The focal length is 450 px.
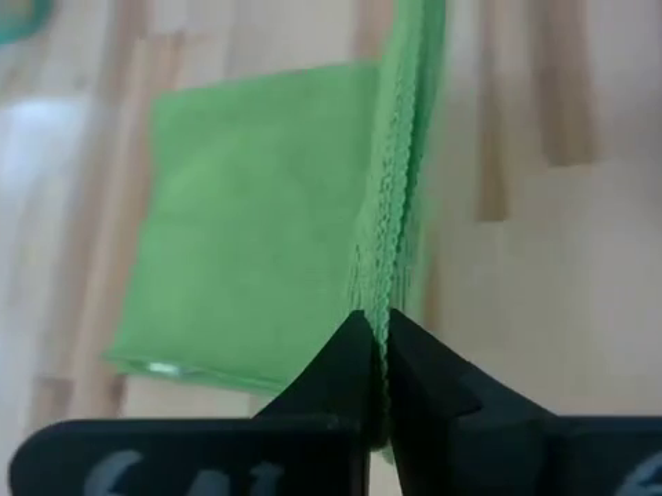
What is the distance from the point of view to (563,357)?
7.63 inches

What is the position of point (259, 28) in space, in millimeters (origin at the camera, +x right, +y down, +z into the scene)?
(-49, -153, 310)

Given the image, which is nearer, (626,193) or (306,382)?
(306,382)

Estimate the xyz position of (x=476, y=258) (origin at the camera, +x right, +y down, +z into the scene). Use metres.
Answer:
(0.071, 0.005, 0.218)

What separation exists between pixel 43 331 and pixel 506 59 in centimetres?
34.5

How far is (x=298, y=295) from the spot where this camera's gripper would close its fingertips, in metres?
0.137

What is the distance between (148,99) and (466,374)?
0.333 metres

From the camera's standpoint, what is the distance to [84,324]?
299 millimetres

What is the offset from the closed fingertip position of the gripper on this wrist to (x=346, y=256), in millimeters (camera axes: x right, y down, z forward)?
(-2, -15, 131)

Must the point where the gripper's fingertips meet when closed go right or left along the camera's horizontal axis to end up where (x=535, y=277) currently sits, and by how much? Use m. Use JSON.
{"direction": "right", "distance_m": 0.085}

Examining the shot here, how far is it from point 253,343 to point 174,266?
3.05 inches

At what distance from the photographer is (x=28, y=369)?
0.307m

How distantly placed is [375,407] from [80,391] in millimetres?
266

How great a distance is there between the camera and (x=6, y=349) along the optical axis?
32.0cm

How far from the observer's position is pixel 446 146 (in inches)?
9.40

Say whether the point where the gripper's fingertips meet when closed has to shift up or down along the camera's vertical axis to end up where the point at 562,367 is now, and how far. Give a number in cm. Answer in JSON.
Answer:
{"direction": "down", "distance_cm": 3.2}

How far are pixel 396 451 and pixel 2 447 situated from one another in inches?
13.02

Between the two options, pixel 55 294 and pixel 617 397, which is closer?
pixel 617 397

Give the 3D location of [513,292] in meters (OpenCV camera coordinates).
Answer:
(0.085, 0.021, 0.208)

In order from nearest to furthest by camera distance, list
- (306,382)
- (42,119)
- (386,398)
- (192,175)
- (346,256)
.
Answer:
1. (306,382)
2. (386,398)
3. (346,256)
4. (192,175)
5. (42,119)

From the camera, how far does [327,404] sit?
61 millimetres

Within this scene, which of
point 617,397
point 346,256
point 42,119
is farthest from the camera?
point 42,119

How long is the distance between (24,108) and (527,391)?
446 mm

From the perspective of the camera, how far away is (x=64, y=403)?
0.288 metres

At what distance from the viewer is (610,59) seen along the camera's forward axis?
8.65 inches

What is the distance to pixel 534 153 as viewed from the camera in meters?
0.221

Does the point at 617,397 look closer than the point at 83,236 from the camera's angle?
Yes
